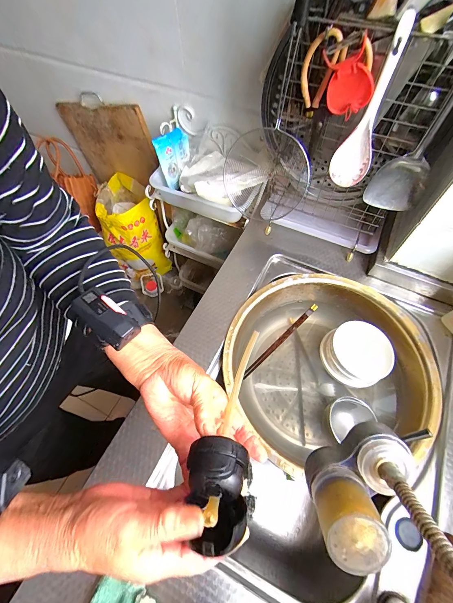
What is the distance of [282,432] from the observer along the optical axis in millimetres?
551

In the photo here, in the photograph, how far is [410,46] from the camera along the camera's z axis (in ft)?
1.332

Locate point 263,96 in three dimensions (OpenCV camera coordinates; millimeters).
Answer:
(76, -416, 557)

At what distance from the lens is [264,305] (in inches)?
24.15

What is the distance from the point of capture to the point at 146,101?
0.741 metres

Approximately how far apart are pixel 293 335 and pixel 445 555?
457 mm

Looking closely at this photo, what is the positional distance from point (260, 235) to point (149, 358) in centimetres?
47.7

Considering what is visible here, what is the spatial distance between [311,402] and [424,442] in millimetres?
195

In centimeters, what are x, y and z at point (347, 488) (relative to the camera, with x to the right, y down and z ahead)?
(12.2, 18.8, 27.6)

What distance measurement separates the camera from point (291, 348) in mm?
634

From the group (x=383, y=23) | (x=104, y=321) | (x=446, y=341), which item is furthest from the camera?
(x=446, y=341)

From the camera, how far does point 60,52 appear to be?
73.1 centimetres

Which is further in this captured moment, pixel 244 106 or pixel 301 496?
pixel 244 106

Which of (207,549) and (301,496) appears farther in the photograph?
(301,496)

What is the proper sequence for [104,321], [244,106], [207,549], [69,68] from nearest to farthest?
[207,549]
[104,321]
[244,106]
[69,68]

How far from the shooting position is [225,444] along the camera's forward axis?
0.244 m

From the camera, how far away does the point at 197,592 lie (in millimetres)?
363

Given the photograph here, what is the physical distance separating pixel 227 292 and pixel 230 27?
1.772 ft

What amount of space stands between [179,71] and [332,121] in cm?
45.0

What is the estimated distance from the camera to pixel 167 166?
2.331 feet

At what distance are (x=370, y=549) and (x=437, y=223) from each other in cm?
48.6

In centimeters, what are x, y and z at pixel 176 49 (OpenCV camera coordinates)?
(-11.6, -58.4, 63.7)

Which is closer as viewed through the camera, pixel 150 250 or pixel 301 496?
pixel 301 496
